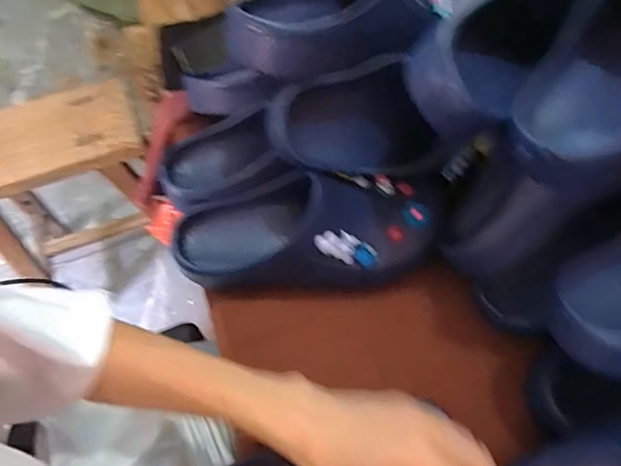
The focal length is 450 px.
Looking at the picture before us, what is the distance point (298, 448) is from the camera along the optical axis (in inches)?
10.71

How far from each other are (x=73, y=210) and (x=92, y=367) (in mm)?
1129

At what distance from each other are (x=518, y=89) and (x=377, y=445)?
0.261 metres

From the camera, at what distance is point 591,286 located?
338mm

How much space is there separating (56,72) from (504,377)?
178.2cm

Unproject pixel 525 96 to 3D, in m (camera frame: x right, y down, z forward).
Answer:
(0.154, -0.098, 0.325)

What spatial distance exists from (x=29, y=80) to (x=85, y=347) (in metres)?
1.672

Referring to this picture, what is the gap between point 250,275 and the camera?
1.450ft

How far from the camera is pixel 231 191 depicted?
46.6cm

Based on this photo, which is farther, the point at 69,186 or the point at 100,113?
the point at 69,186

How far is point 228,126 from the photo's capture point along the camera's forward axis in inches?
19.62

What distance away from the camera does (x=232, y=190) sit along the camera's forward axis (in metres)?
0.466

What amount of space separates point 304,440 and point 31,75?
1.801 m

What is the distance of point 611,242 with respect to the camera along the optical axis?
0.352 meters

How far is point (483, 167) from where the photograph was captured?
464 millimetres

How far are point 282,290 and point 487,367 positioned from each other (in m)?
0.212

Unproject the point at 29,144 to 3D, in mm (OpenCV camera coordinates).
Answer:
(-468, -148, 753)

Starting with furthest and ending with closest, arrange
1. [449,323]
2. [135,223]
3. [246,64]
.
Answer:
[135,223] → [449,323] → [246,64]

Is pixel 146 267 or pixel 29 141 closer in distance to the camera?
pixel 29 141

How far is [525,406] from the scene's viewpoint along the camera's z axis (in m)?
0.411

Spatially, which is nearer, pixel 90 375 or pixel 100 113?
pixel 90 375

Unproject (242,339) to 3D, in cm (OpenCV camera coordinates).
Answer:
(-7.0, 11.0, 47.0)

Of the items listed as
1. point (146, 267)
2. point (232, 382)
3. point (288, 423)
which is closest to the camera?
point (288, 423)
